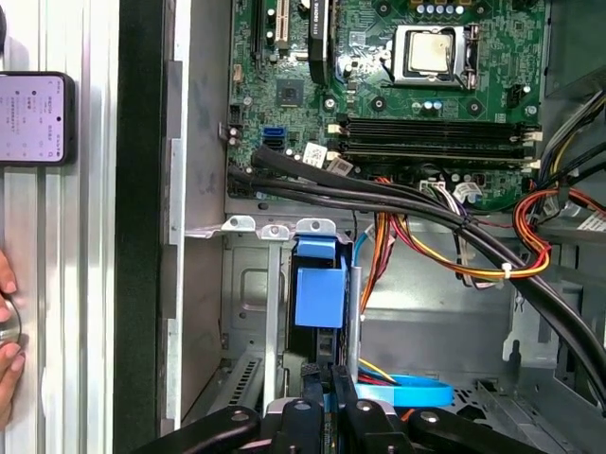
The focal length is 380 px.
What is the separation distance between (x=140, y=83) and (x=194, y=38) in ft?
0.326

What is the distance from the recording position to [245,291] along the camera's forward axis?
323 millimetres

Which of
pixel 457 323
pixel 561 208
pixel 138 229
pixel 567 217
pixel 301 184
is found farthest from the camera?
pixel 457 323

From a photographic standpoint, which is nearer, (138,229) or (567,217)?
(138,229)

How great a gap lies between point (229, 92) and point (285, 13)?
7.3cm

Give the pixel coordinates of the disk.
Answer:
(319, 326)

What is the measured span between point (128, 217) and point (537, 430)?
0.943 feet

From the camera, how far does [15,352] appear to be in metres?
0.331

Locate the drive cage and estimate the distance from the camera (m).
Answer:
[274,322], 0.171 m

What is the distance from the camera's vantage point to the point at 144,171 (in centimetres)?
15.0

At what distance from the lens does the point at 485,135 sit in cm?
28.5

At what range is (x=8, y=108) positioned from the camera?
317 millimetres

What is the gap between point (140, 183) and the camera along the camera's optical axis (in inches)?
5.91

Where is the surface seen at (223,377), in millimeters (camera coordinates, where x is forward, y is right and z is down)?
(294, -63, 115)

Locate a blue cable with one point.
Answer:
(407, 390)

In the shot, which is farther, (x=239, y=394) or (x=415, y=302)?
(x=415, y=302)

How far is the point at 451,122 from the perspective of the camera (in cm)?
28.9

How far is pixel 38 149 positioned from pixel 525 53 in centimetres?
40.8

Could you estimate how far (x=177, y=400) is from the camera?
0.161 m

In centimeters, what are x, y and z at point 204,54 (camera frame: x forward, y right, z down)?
(24.7, -6.6, -11.8)
